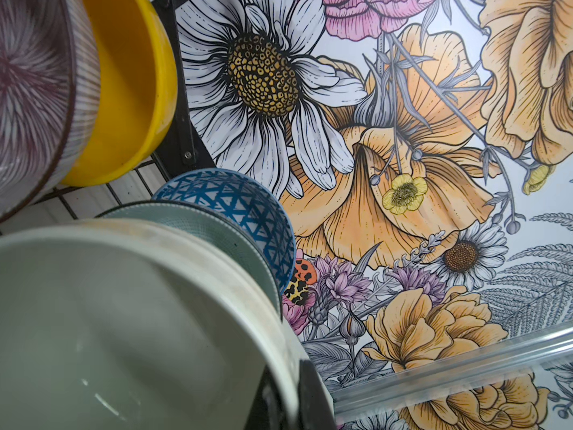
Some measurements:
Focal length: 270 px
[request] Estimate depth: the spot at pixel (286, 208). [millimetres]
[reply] 422 mm
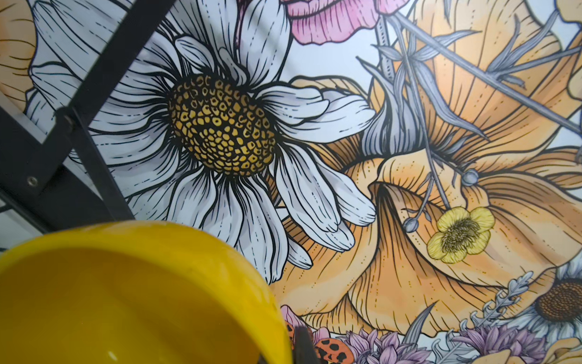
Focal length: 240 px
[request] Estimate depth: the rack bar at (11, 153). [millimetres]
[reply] 131 mm
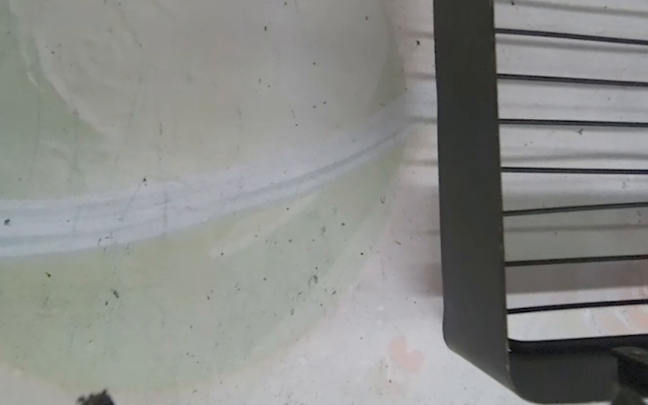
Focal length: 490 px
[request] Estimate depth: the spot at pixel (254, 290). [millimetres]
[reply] 200 mm
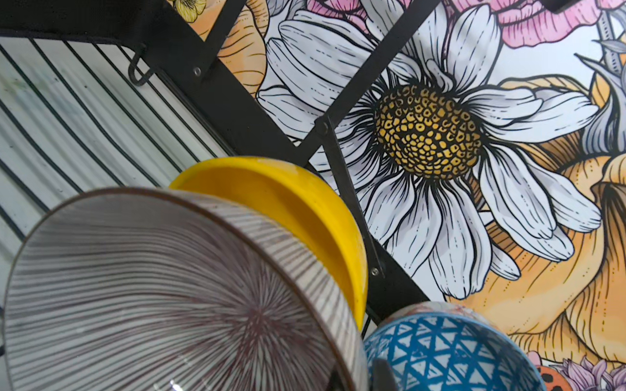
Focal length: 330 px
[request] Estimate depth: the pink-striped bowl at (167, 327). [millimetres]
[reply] 130 mm
